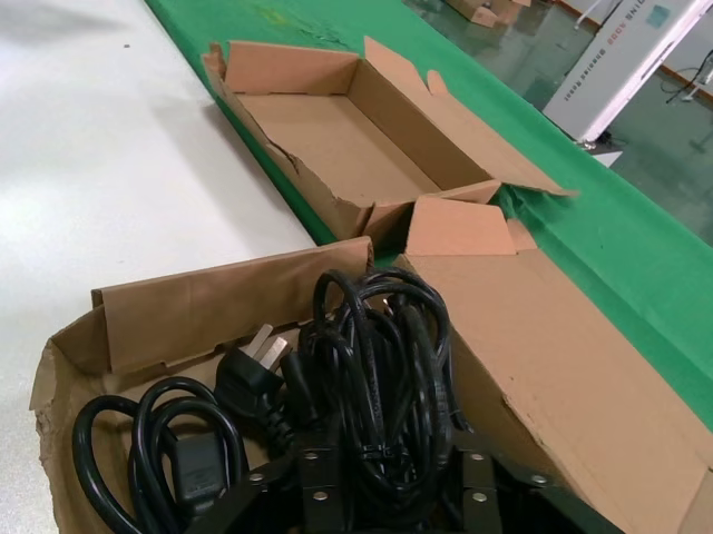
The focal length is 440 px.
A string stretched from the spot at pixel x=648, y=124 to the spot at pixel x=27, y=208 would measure 483.0 centimeters.
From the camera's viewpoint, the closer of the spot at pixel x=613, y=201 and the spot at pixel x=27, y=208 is the spot at pixel x=27, y=208.
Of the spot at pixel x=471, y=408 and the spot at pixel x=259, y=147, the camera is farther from the spot at pixel x=259, y=147.
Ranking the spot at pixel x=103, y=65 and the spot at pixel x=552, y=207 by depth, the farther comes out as the spot at pixel x=552, y=207.
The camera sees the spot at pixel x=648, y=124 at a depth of 394.8 centimeters.
